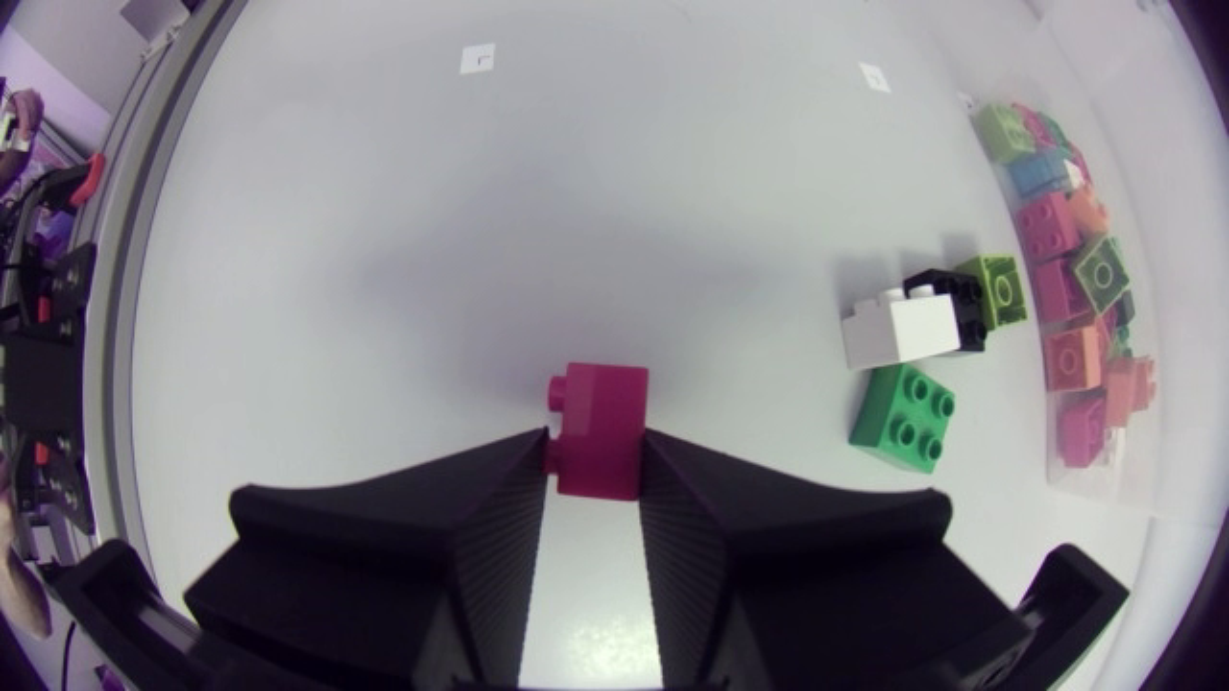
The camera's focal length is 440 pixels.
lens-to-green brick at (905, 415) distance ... 12 cm
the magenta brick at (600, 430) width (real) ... 2 cm
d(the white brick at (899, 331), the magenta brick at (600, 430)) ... 10 cm
